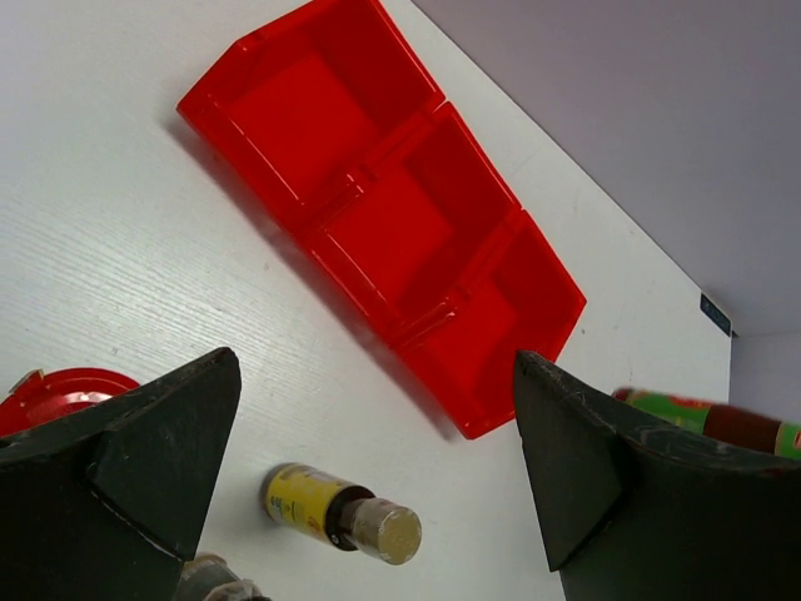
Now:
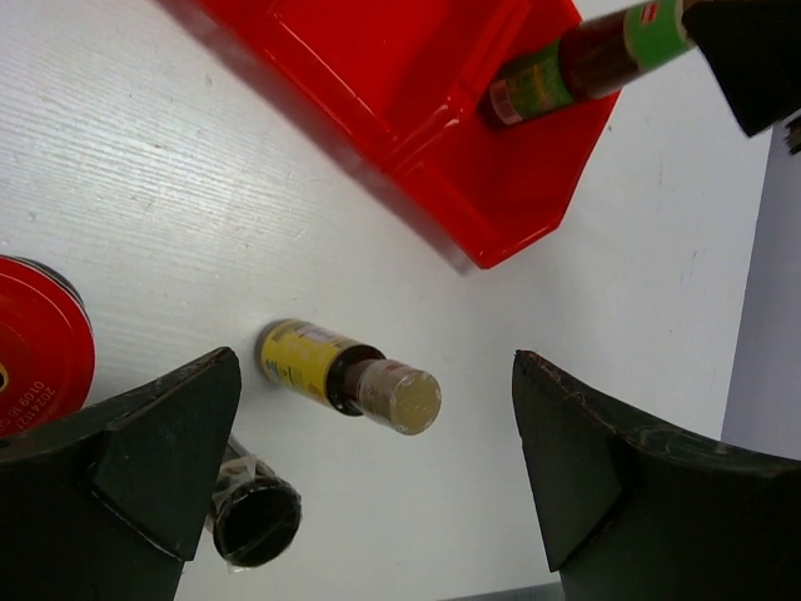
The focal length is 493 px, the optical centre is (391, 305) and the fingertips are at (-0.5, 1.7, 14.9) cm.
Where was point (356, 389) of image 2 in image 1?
[351, 522]
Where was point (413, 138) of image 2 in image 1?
[417, 323]
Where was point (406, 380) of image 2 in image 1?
[393, 513]
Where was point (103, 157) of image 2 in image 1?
[178, 313]
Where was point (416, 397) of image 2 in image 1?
[400, 530]
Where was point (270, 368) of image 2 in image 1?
[275, 504]
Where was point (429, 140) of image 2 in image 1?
[430, 327]
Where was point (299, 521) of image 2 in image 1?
out of view
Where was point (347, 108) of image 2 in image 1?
[367, 296]
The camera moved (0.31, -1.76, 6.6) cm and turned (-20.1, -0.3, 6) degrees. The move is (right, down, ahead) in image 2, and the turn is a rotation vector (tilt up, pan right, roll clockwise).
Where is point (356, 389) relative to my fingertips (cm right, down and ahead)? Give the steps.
Same point in image 1: (351, 522)
Lens distortion: small
Corrected for the turn = (351, 522) rotated by (20.1, 0.3, -6) degrees = (369, 339)
Parallax in y = 339 - 389 = -50 px
Pixels from centre = 339 - 305 = 34 px
Depth = (focal length * move down - pixels from centre * move ahead) / parallax = (493 * (-1.76) - 34 * 6.6) / (-50) = (-867.68 - 224.4) / (-50) = -1092.08 / (-50) = 21.8 cm
Right of the camera = (x - centre x) * depth / focal length = (356 - 391) * 21.8 / 493 = -1.5 cm
Down from the camera = (y - centre y) * depth / focal length = (389 - 305) * 21.8 / 493 = 3.7 cm
From the fingertips = (right, down, depth) - fingertips = (-1.5, 3.7, 21.8) - (-0.5, 1.7, 14.9) = (-1.0, 2.0, 6.9) cm
Between the fingers? no
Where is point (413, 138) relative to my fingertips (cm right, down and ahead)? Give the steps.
Same point in image 1: (417, 323)
Lens distortion: small
Corrected for the turn = (417, 323) rotated by (20.1, 0.3, -6) degrees = (413, 142)
Parallax in y = 142 - 138 = 4 px, too small to triangulate
Depth ~ 31.3 cm
Right of the camera = (x - centre x) * depth / focal length = (413 - 391) * 31.3 / 493 = 1.4 cm
Down from the camera = (y - centre y) * depth / focal length = (138 - 305) * 31.3 / 493 = -10.6 cm
From the fingertips = (right, down, depth) - fingertips = (1.4, -10.6, 31.3) - (-0.5, 1.7, 14.9) = (1.9, -12.3, 16.4) cm
Between the fingers? no
